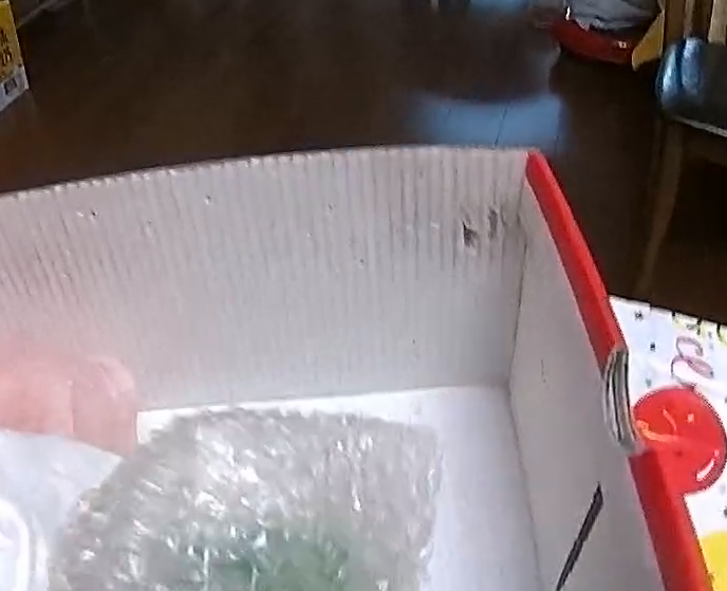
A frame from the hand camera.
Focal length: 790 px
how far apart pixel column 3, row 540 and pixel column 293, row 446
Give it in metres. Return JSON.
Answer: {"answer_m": 0.06}
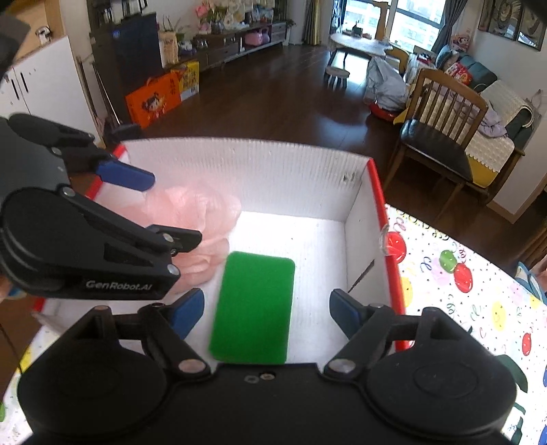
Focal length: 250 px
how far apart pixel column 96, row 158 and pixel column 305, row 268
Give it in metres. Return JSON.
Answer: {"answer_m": 0.24}
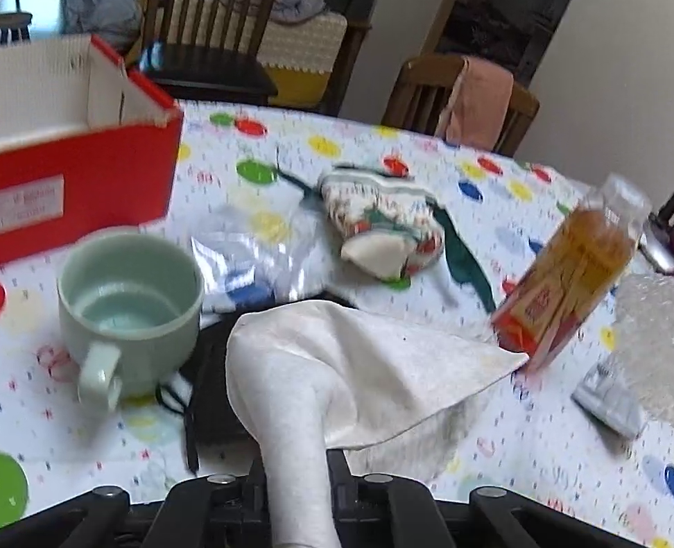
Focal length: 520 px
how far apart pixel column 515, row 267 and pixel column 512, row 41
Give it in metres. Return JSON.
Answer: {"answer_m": 3.35}
